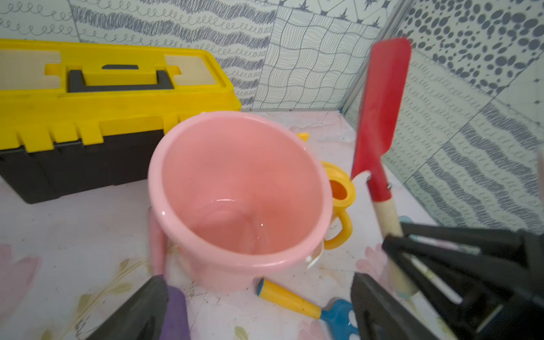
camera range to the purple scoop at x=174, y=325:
28.4 centimetres
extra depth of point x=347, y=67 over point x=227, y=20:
26.7 centimetres
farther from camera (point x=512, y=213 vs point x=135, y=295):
point x=512, y=213
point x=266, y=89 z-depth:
67.2 centimetres
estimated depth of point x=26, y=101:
22.7 centimetres
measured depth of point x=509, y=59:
49.7 centimetres
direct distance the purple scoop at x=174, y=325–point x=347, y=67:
80.2 centimetres
